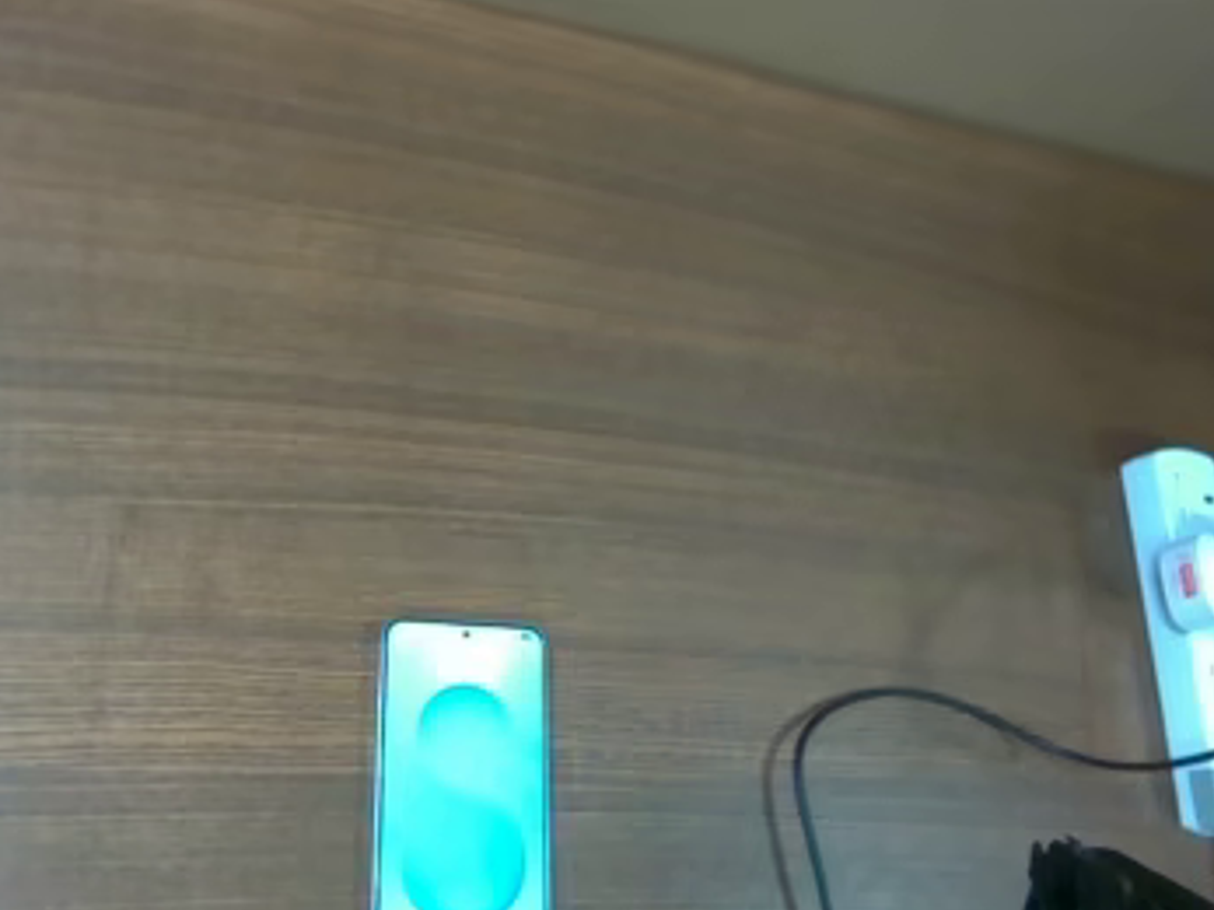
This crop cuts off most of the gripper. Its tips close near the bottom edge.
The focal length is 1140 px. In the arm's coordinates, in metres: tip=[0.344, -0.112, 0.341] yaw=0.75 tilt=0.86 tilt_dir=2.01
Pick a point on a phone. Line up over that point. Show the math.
Phone: at (463, 761)
Going straight down, the gripper lands at: (193, 905)
Offset right in the image ≈ 0.100 m
Offset up in the image ≈ 0.056 m
Image right, in the arm's axes = (cos(yaw), sin(yaw)) = (cos(0.75), sin(0.75)) = (0.732, 0.682)
Image up, in the arm's axes = (-sin(yaw), cos(yaw)) = (-0.682, 0.732)
Move = offset right × image right + offset up × image up = 0.100 × (0.732, 0.682) + 0.056 × (-0.682, 0.732) = (0.035, 0.109) m
Target = tip + move = (0.344, -0.112) + (0.035, 0.109) = (0.379, -0.003) m
Distance to move = √(0.035² + 0.109²) = 0.114 m
Lined up to begin with (within 0.02 m)? 0.114 ≥ 0.02, so no
